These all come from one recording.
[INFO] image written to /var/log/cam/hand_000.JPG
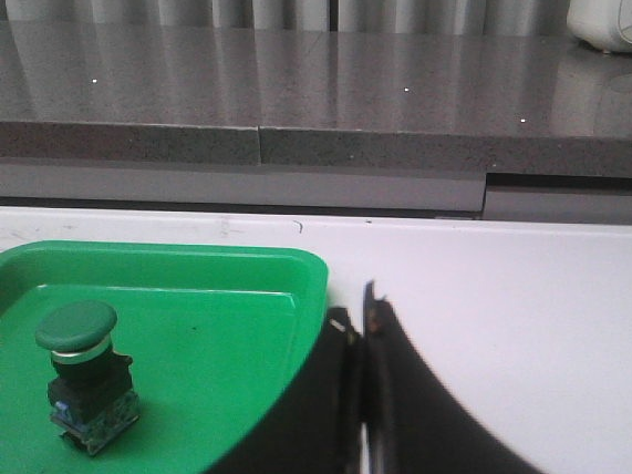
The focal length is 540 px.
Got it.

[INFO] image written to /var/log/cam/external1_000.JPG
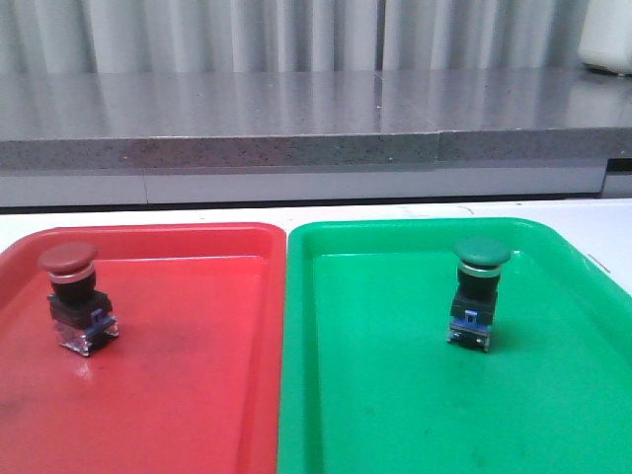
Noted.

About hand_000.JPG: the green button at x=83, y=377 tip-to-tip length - 3.2 inches.
